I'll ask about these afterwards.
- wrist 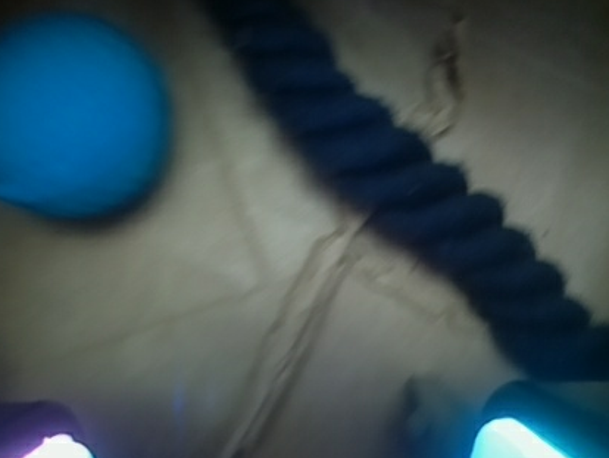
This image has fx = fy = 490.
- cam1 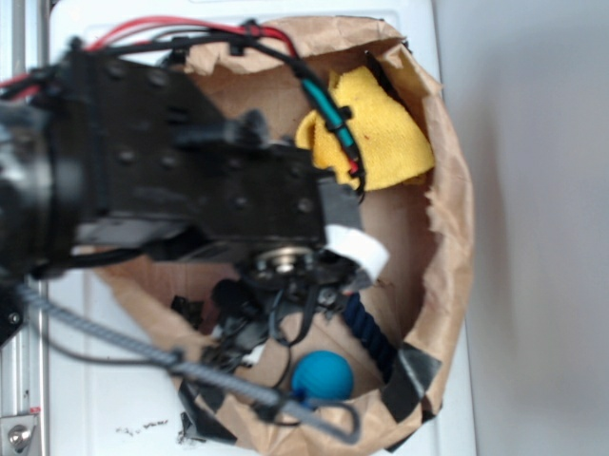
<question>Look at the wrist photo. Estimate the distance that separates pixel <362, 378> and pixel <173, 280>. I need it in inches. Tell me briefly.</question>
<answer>Best guess: 2.0in.</answer>
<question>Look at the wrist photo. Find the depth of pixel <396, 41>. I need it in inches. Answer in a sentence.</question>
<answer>That's 5.0in.</answer>
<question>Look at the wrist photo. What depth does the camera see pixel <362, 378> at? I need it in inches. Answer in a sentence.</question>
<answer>Its depth is about 4.5in.</answer>
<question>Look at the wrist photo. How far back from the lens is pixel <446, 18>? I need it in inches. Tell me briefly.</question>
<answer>Looks like 5.0in.</answer>
